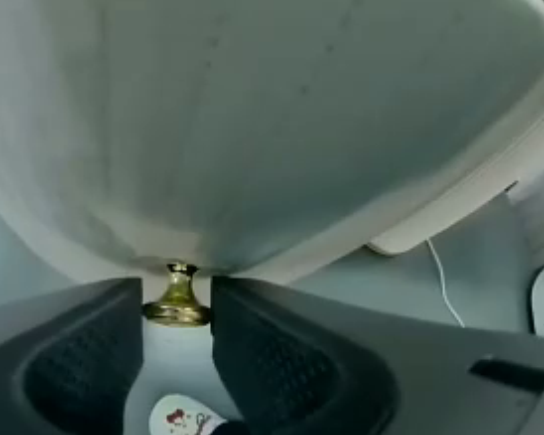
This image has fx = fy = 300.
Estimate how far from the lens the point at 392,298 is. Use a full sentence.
The distance between the lens and the point at 392,298 is 103.1 cm.

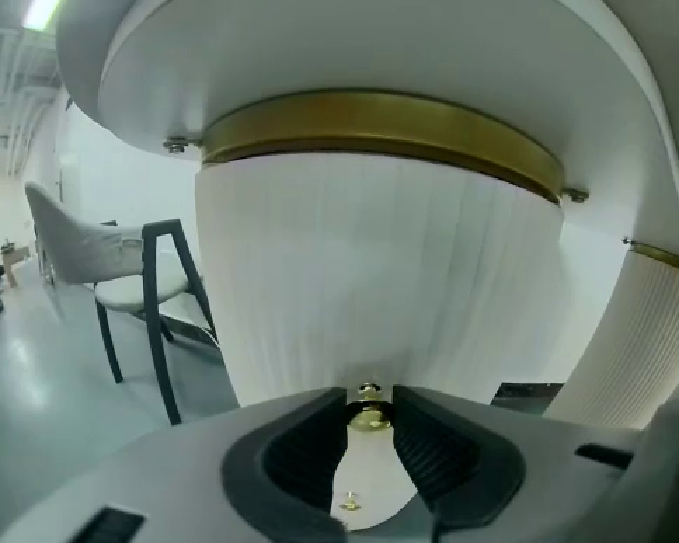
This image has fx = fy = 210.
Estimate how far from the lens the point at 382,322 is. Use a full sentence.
The distance between the lens and the point at 382,322 is 10.0 cm.

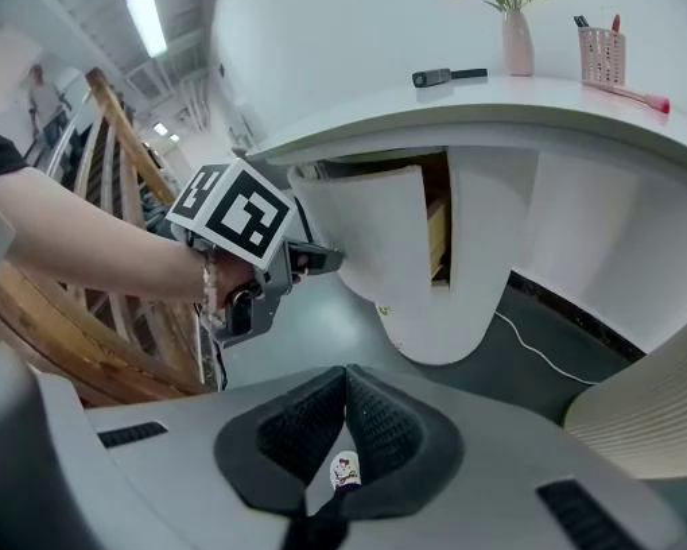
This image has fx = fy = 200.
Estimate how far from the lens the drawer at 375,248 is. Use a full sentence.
The distance between the lens and the drawer at 375,248 is 22.5 cm.

